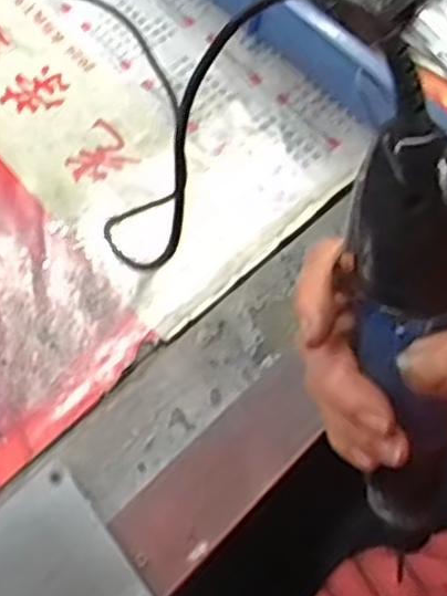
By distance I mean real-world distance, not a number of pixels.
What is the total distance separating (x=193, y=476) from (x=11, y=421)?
11.6cm

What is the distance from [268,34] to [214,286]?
0.204 meters

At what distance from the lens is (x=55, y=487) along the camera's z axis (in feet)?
1.533

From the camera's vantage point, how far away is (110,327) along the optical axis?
508mm

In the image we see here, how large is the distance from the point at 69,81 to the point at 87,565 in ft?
1.127

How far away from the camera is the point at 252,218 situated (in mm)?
542

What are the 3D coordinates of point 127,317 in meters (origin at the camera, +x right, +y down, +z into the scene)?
(-0.065, 0.012, 0.510)

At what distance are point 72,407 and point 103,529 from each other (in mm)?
72

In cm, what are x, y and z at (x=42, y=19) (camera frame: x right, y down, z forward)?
(-15.3, -23.5, 59.0)

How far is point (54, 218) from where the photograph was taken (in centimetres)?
53.0

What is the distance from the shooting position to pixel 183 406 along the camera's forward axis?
0.498m

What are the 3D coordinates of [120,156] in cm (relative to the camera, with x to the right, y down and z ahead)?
(-7.9, -10.7, 55.5)

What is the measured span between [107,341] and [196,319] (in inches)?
2.40

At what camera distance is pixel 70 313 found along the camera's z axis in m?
0.510

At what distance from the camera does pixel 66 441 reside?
48.2cm

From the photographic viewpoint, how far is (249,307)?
20.68 inches

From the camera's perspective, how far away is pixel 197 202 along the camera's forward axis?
537 millimetres

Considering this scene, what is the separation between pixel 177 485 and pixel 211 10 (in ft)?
1.209
